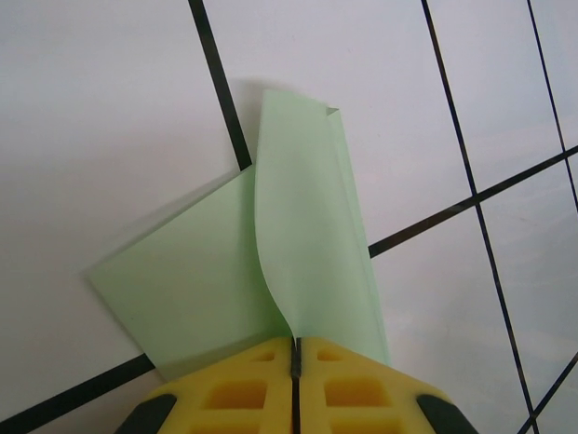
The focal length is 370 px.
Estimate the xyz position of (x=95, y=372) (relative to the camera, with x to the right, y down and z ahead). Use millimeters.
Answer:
(-39, 31, 73)

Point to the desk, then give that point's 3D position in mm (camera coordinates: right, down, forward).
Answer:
(106, 134), at (-39, -18, 79)

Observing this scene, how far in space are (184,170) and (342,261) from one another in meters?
0.049

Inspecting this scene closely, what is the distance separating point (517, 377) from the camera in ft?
0.514

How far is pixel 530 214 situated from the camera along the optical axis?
17.8 cm

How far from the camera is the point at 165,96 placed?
3.40 inches

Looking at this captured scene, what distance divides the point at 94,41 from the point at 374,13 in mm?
95

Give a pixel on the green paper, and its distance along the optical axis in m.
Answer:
(306, 227), 0.100 m

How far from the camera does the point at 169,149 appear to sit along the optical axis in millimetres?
86

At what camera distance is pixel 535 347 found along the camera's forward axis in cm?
16.7

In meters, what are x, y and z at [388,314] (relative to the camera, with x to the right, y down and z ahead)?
(0.032, 0.032, 0.119)

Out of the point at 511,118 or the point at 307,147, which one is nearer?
the point at 307,147

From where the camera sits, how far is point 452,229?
14.2cm

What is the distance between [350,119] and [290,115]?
0.082ft

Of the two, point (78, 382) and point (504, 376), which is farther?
point (504, 376)

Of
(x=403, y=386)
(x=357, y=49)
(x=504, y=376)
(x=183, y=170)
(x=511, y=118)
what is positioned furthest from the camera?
(x=511, y=118)

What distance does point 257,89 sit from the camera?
10.0 cm

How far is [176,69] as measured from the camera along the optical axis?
89mm

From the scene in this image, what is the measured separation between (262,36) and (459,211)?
9.9 cm
